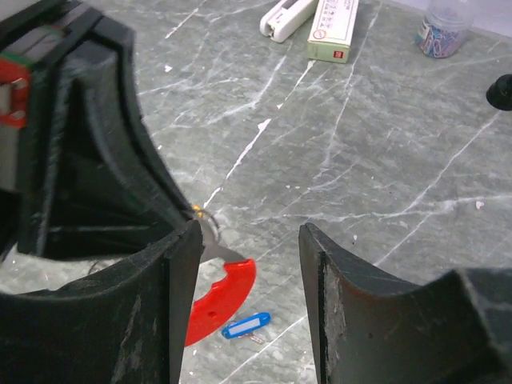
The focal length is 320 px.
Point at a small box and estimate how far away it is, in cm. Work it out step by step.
Position in the image: (330, 39)
Edge pixels: (313, 25), (352, 33)
Size in the image = √((352 − 313)² + (33 − 25)²) = 40 px
True size ≈ 5.3 cm
Depth = focal length × true size / size in the image = 320 × 5.3 / 40 = 42.4 cm
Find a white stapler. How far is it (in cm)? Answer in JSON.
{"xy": [289, 15], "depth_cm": 44.4}
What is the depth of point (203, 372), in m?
0.295
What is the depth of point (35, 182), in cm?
10.7
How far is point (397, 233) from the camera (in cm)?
33.4
